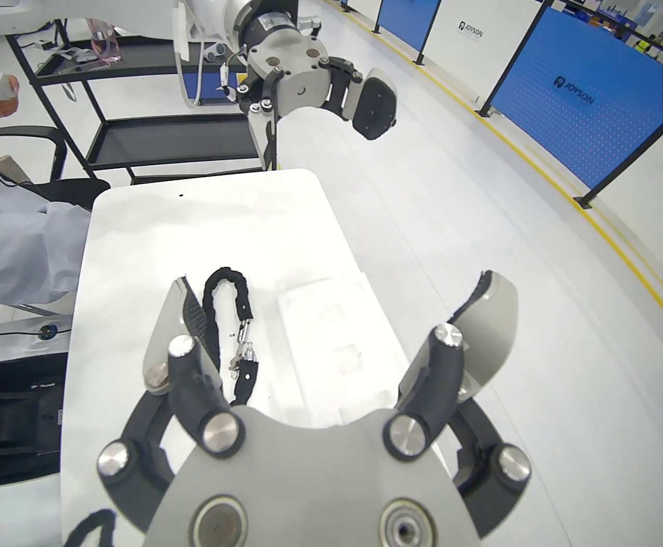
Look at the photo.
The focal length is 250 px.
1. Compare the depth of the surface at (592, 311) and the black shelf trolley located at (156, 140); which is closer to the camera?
black shelf trolley located at (156, 140)
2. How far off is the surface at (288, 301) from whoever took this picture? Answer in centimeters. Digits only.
49.3
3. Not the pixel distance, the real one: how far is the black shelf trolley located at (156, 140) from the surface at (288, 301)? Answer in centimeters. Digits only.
103.5
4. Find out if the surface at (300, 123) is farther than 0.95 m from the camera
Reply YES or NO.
YES.
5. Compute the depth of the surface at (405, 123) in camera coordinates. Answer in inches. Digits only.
85.0
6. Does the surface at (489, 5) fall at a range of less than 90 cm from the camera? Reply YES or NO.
NO.
